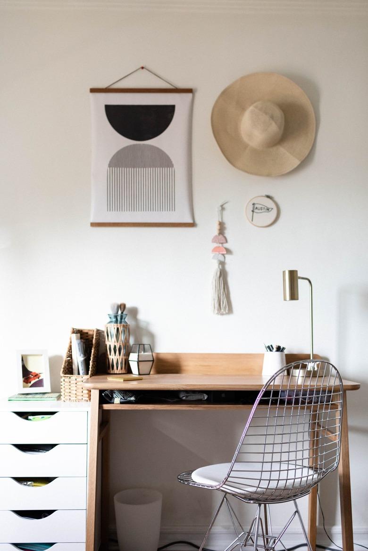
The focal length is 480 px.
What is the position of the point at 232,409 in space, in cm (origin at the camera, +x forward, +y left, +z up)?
(195, -20, -54)

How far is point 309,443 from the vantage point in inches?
84.4

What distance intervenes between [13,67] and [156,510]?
230 centimetres

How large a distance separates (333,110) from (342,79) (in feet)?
0.57

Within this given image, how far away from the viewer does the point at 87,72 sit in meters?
2.53

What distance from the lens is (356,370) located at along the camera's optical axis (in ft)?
8.05

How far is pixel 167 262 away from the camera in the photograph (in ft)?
8.16

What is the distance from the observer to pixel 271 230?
2506 mm

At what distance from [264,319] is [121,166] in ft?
3.54

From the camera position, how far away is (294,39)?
101 inches

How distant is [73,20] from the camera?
2.54 m

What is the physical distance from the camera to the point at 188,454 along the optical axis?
240 cm

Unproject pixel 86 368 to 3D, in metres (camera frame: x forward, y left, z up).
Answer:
(2.30, 0.46, -0.44)

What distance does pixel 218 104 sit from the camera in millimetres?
2508

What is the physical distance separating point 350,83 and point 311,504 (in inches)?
83.7

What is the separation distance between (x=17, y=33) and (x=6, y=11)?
0.13 m

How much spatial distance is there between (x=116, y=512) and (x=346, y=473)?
1.03 m

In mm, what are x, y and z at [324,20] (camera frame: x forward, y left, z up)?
(2553, -739, 1343)
